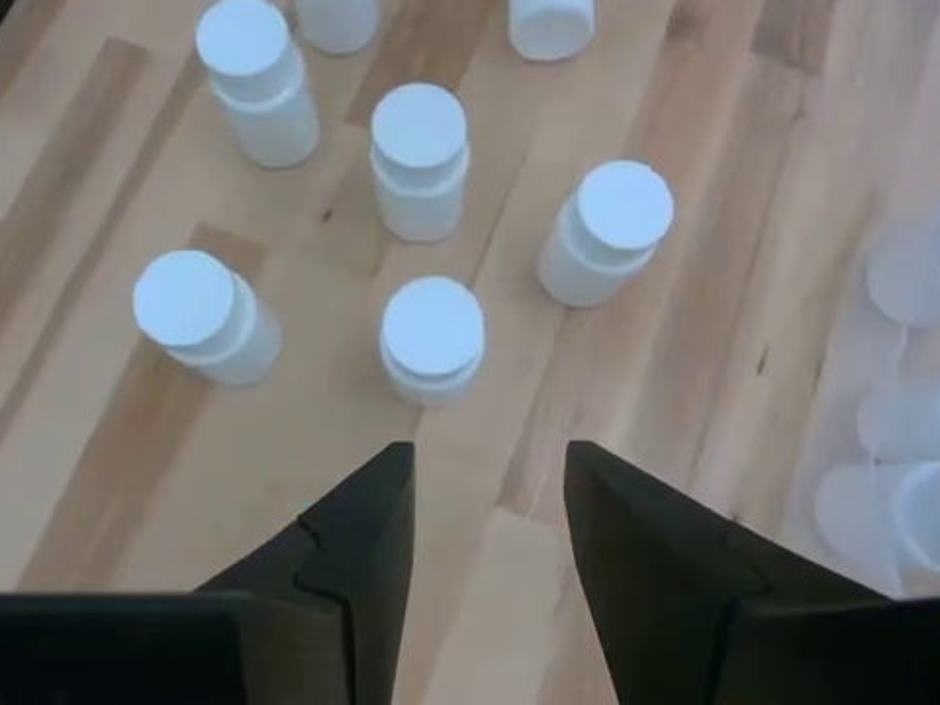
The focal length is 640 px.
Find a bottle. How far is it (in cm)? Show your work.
Position in the image: (247, 51)
Endpoints: (219, 97), (305, 65)
Size in the image = sqrt((305 - 219)^2 + (97 - 65)^2) = 92 px
True size: about 3.8 cm
Depth = focal length * true size / size in the image = 640 * 3.8 / 92 = 26.4 cm
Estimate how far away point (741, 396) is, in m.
0.290
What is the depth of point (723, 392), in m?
0.290
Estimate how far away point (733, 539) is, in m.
0.069
